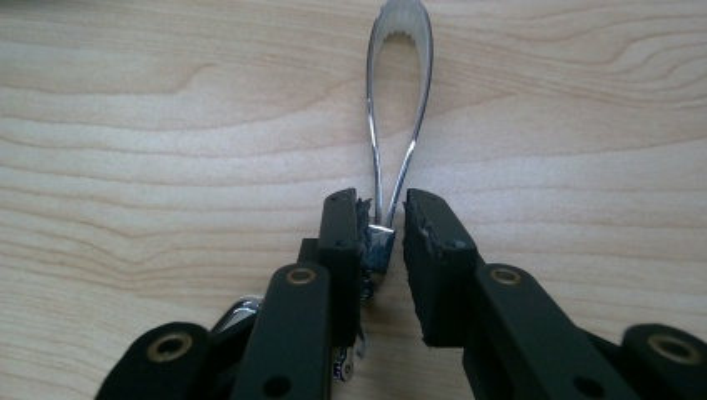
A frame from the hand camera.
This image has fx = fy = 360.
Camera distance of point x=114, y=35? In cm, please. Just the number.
13.9

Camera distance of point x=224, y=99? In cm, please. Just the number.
13.1

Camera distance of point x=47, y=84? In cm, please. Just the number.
13.6

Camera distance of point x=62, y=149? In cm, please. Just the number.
13.1

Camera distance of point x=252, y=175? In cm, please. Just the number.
12.5

